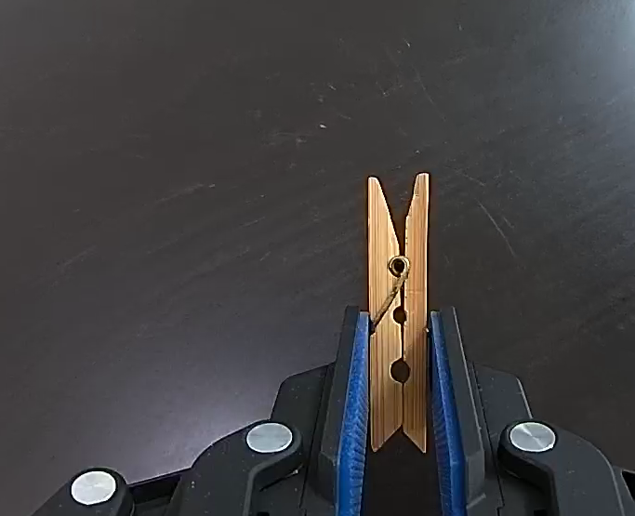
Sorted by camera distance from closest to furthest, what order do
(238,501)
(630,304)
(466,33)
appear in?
(238,501), (630,304), (466,33)

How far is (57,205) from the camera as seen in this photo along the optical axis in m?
0.18

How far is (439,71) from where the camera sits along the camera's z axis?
174mm

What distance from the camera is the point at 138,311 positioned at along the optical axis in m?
0.17

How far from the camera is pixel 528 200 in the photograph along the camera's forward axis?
0.16m

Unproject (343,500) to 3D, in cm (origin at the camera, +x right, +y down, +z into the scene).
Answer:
(0.3, 3.5, 7.6)

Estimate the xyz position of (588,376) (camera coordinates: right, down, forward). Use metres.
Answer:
(0.074, 0.035, 0.145)

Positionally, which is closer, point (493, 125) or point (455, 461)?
point (455, 461)

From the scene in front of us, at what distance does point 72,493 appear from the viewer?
72mm

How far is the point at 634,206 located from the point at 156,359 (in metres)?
0.15

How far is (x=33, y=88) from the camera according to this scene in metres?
0.19

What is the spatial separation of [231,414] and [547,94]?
0.14 meters

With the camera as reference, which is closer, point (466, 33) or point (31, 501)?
point (31, 501)

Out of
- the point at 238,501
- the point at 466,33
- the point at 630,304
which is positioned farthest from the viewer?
the point at 466,33

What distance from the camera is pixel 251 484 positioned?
7.4 centimetres

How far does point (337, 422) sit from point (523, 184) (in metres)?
0.11

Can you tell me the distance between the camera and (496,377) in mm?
95

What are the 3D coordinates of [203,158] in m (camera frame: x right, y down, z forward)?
(-0.036, -0.030, 0.175)

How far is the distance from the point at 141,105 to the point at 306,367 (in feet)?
0.33

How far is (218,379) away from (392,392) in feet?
0.20

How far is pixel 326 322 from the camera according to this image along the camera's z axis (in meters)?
0.16

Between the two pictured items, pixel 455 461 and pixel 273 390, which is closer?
pixel 455 461

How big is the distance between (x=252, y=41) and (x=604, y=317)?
0.14 metres
